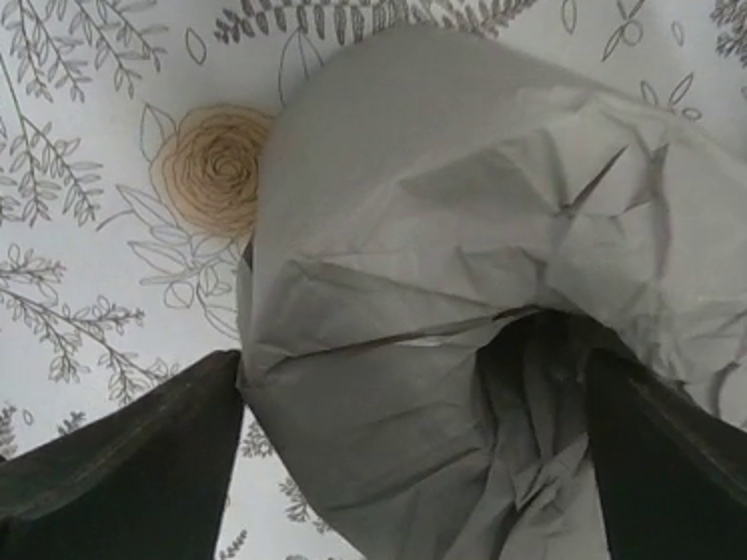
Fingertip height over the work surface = 10 centimetres
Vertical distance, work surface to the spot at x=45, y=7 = 0 centimetres
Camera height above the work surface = 22 centimetres
